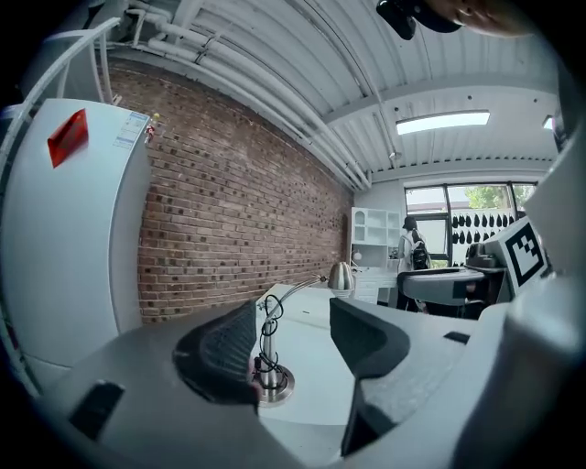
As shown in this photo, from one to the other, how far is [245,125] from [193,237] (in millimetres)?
1175

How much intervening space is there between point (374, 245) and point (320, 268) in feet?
3.63

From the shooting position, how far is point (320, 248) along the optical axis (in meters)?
2.05

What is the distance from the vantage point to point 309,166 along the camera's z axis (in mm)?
1876

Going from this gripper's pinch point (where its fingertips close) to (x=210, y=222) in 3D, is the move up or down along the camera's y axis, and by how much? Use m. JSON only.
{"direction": "up", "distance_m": 0.142}

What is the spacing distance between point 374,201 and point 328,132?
2.09 meters

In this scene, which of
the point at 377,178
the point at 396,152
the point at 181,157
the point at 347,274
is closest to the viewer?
the point at 347,274

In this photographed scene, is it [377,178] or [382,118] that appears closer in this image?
[382,118]

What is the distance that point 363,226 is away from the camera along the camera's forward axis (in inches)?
92.44

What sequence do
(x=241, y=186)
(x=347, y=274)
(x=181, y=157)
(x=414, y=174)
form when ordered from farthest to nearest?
(x=414, y=174) > (x=241, y=186) > (x=181, y=157) > (x=347, y=274)

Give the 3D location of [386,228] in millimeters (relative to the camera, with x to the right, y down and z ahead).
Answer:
(1709, -97, 2281)

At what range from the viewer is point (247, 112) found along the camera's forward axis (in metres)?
1.13

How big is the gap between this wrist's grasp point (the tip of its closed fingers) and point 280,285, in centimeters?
136.2

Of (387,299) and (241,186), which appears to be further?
(387,299)

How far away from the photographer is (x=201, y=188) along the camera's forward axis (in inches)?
35.50

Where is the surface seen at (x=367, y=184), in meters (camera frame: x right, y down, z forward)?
(1.571, -1.058, 2.676)

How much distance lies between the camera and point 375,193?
2.88 metres

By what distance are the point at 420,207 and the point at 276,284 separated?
3340 mm

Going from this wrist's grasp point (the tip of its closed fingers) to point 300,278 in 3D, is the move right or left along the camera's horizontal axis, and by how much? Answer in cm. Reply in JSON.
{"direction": "right", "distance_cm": 7.5}

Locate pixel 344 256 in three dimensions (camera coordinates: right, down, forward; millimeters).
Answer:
(1037, 458, 2733)

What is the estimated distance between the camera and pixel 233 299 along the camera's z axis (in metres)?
1.08

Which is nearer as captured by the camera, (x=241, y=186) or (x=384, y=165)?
(x=241, y=186)

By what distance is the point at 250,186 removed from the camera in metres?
1.21

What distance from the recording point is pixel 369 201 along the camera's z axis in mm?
2967

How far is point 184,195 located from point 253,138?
87.5 centimetres

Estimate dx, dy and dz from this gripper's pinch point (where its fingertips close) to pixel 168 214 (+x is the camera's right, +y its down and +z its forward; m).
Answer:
(-0.854, -0.182, 0.632)

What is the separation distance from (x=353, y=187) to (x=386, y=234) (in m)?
1.31
